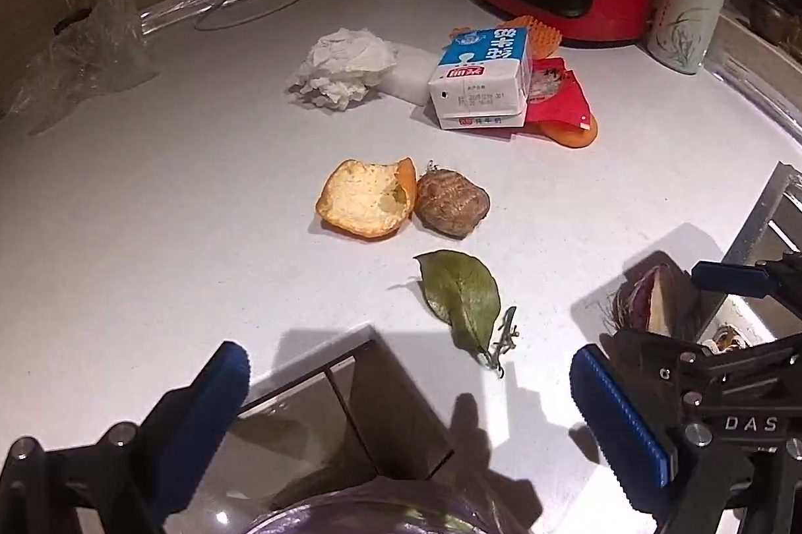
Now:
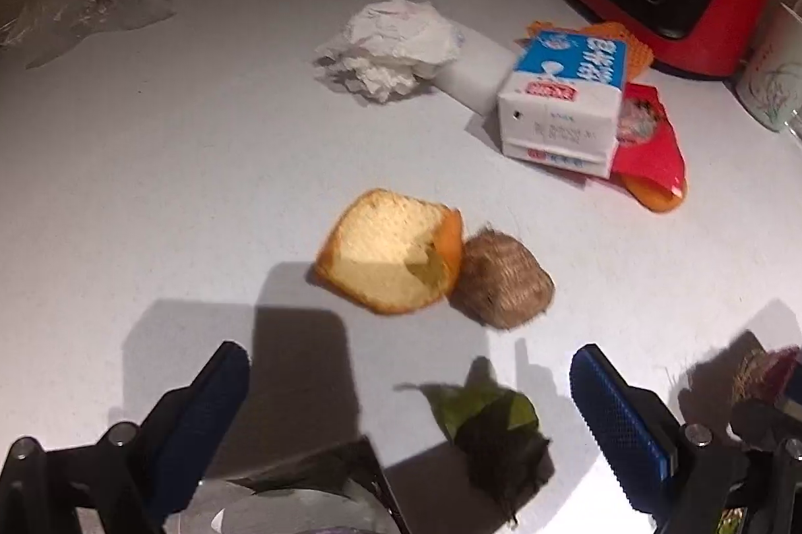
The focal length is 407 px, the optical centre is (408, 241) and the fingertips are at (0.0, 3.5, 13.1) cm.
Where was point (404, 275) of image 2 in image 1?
[380, 214]
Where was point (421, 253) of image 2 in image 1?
[390, 198]
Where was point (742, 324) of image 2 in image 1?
[669, 217]
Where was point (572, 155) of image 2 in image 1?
[492, 114]
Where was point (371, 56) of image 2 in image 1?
[330, 74]
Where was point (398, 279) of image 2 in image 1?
[376, 216]
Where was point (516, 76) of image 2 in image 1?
[440, 68]
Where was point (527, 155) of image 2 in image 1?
[459, 124]
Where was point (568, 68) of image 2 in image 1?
[479, 54]
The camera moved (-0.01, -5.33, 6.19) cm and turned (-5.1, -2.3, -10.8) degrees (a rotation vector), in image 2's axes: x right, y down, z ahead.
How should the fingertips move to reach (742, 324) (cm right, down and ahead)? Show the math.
In image 1: (669, 217)
Lens distortion: too large to triangulate
Depth by eye ~ 18.1 cm
Right of the camera ~ 20.3 cm
Down from the camera ~ 5.1 cm
Offset = (right, down, depth) - fingertips = (20.3, 5.1, 18.1) - (0.0, 3.5, 13.1) = (20.3, 1.6, 5.0) cm
If I closed now, would that point be between the fingertips? no
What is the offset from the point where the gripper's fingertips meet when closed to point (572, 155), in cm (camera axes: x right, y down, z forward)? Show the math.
In image 1: (492, 114)
Lens distortion: small
Corrected for the turn = (492, 114) rotated by (5.1, 2.3, 10.8) degrees = (539, 92)
Parallax in y = 92 - 155 = -63 px
Pixels from centre = 92 - 241 = -149 px
Depth = (focal length * move down - pixels from centre * move ahead) / parallax = (407 * (-5.33) - (-149) * 6.19) / (-63) = (-2169.31 - (-922.31)) / (-63) = -1247 / (-63) = 19.8 cm
Right of the camera ~ 8.6 cm
Down from the camera ~ -4.5 cm
Offset = (right, down, depth) - fingertips = (8.6, -4.5, 19.8) - (0.0, 3.5, 13.1) = (8.6, -8.0, 6.7) cm
If I closed now, would that point be between the fingertips? no
